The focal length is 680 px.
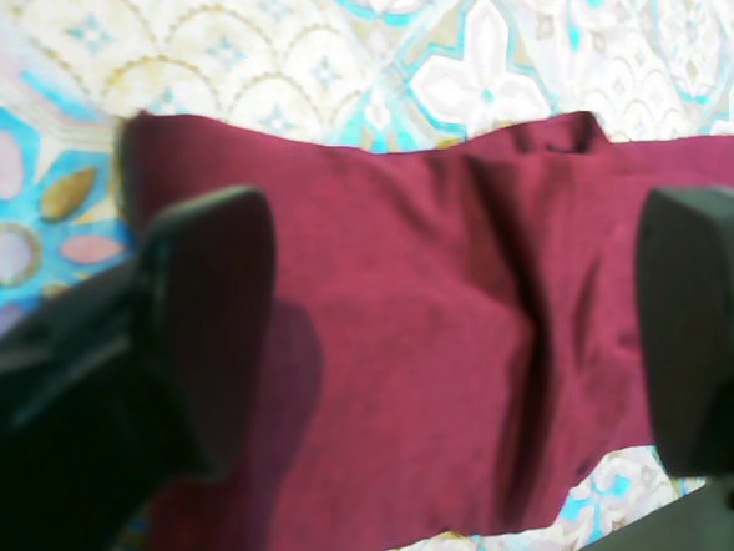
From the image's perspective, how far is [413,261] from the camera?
26.1cm

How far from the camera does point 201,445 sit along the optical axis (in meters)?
0.091

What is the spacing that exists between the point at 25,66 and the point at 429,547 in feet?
0.711

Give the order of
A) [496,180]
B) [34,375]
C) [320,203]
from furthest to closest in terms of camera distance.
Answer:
1. [496,180]
2. [320,203]
3. [34,375]

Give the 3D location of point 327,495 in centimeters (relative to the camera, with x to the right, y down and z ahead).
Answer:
(-1.3, 7.7, 24.2)

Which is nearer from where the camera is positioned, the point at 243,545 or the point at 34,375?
the point at 34,375

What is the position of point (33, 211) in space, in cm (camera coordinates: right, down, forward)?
(-8.9, -1.8, 20.1)

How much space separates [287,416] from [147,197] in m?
0.083

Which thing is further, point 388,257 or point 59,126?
point 388,257

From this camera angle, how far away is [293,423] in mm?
235

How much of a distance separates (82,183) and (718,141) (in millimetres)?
365

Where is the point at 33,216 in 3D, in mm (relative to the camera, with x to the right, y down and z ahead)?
(-89, -16, 201)

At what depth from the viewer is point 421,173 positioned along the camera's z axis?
0.882 ft

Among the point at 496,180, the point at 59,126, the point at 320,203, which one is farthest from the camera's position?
the point at 496,180

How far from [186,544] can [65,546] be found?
151 millimetres

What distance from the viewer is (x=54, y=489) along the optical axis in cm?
7.6

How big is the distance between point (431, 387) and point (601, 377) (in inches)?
3.87

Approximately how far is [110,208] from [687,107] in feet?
1.123

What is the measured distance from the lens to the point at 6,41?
200 millimetres

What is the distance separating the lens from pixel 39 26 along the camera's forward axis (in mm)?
204

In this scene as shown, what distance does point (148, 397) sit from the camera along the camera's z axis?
8.4 cm

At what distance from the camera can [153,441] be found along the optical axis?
0.088m

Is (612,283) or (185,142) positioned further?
(612,283)
